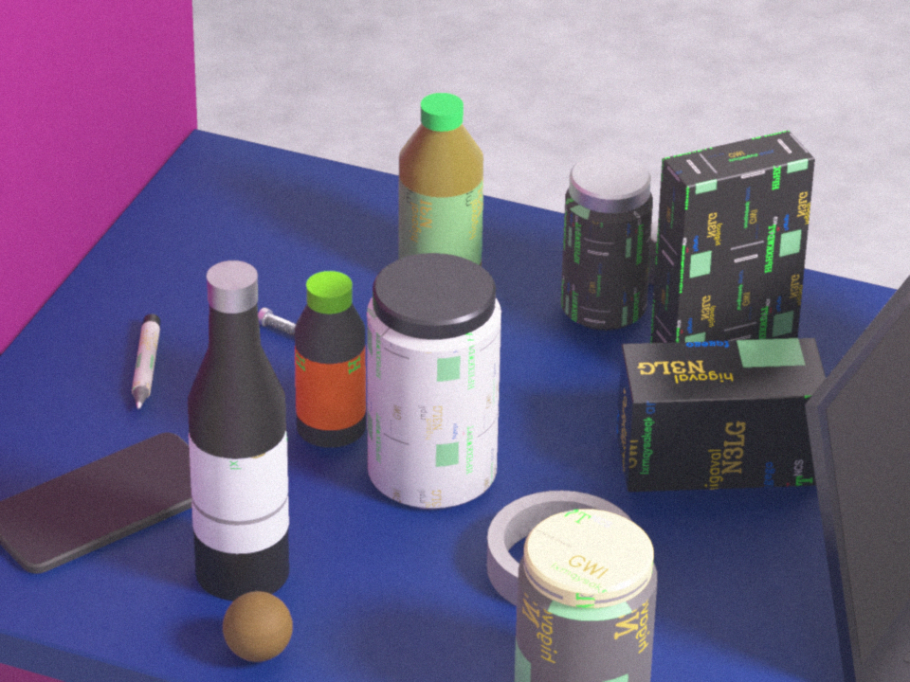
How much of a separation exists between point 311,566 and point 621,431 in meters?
0.236

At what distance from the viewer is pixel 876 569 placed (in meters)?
1.910

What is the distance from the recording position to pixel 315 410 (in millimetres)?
2090

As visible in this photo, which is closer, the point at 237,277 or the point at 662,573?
the point at 237,277

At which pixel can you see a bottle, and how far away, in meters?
[330,364], 2.065 meters

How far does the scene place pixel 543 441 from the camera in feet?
6.938

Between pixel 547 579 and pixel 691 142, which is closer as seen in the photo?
pixel 547 579

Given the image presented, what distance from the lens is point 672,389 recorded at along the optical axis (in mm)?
2038

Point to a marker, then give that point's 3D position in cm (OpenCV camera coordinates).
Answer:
[146, 358], at (-21.2, 1.2, 216.3)

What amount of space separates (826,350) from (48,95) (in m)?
0.570

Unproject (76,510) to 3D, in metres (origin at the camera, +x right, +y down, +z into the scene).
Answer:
(-0.246, 0.110, 2.037)

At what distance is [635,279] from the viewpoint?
2.193m

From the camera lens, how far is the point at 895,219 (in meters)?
3.544

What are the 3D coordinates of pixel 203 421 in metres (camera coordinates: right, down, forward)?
(-0.152, 0.049, 1.903)

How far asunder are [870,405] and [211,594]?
0.434 m

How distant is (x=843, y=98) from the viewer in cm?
374.9

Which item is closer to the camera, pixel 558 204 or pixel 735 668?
pixel 735 668

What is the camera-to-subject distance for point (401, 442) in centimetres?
202.2

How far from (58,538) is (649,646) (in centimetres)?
40.2
